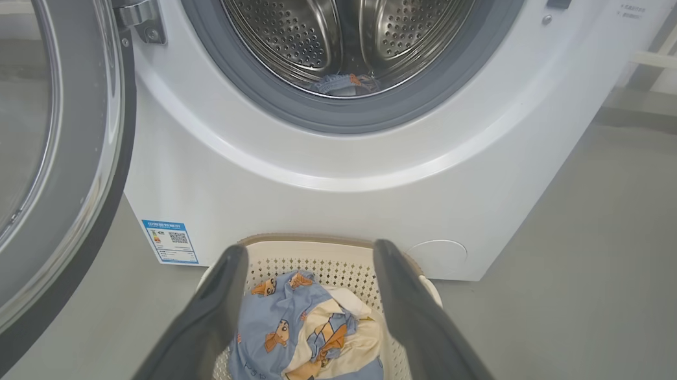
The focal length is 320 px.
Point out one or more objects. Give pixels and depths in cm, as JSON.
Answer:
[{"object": "open door", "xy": [2, 162], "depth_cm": 18.5}, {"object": "clothes", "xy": [306, 342], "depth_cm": 43.4}]

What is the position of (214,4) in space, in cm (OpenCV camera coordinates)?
(-12.4, -18.5, 31.3)

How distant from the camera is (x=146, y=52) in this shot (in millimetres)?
314

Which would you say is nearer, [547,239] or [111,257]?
[111,257]

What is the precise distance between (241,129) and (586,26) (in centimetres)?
36.7

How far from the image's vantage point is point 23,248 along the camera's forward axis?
0.172m

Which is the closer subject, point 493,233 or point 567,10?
point 567,10

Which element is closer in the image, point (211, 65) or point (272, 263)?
point (211, 65)

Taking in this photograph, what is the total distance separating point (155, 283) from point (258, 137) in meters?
0.337

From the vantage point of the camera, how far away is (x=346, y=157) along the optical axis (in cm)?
41.5

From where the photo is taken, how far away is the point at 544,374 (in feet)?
1.579

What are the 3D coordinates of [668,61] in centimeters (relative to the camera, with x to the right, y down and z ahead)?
(120.3, -47.1, 118.7)

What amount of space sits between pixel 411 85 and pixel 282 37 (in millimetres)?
158

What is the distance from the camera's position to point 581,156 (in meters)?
1.000

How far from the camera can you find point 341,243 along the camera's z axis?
479 millimetres

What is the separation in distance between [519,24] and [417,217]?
0.847 ft

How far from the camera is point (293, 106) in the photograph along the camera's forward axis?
37.2 centimetres

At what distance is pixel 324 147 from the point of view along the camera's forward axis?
1.326 ft
